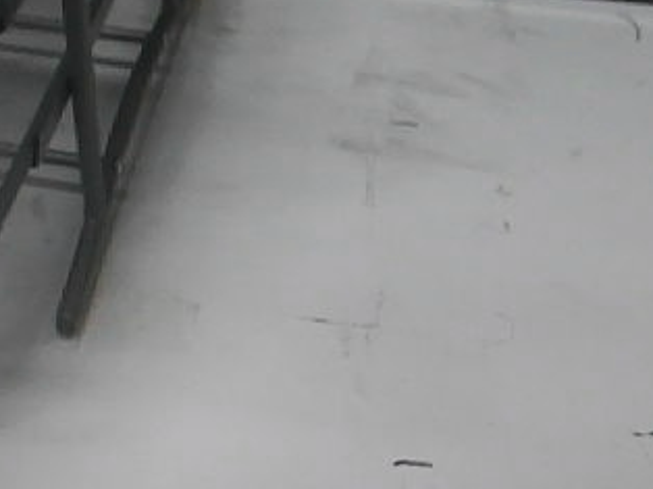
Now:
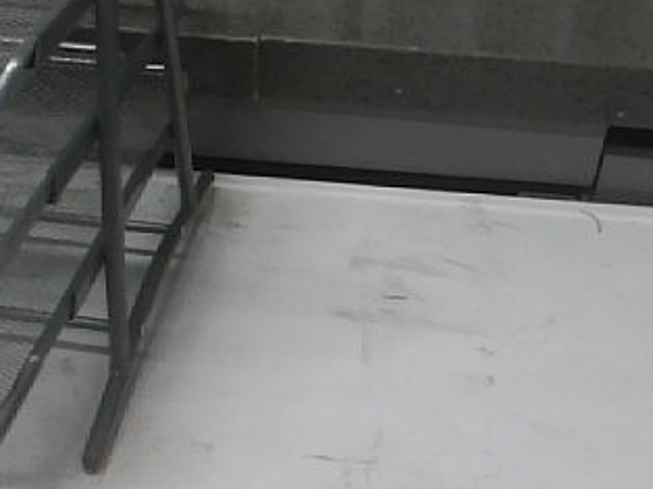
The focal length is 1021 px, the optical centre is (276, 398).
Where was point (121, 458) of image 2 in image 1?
[99, 321]
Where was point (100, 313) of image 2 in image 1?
[71, 147]
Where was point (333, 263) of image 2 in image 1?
[336, 79]
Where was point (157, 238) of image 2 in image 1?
[135, 48]
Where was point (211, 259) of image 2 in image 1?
[197, 73]
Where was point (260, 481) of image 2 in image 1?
[251, 347]
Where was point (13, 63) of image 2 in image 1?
out of view
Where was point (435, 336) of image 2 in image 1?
[447, 171]
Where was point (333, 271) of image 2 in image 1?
[335, 90]
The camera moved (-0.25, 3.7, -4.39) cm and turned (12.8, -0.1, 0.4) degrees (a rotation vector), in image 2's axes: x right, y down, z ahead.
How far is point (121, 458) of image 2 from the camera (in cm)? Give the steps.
Same point in image 1: (99, 321)
Lens distortion: small
Corrected for the turn = (99, 321) rotated by (-12.8, 0.1, -0.4) degrees = (100, 552)
Disparity in y = 552 - 458 = 94 px
Pixels from centre = 552 - 398 = 154 px
Depth = (focal length * move down - pixels from centre * move ahead) / disparity = (1021 * 3.7 - 154 * (-4.39)) / 94 = (3777.7 - (-676.06)) / 94 = 4453.76 / 94 = 47.4 cm
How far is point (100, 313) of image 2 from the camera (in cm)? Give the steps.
Same point in image 1: (71, 147)
Lens distortion: small
Corrected for the turn = (71, 147) rotated by (-12.8, 0.1, -0.4) degrees = (78, 381)
Disparity in y = 381 - 313 = 68 px
Pixels from centre = 381 - 398 = -17 px
Depth = (focal length * move down - pixels from centre * move ahead) / disparity = (1021 * 3.7 - (-17) * (-4.39)) / 68 = (3777.7 - 74.63) / 68 = 3703.07 / 68 = 54.5 cm
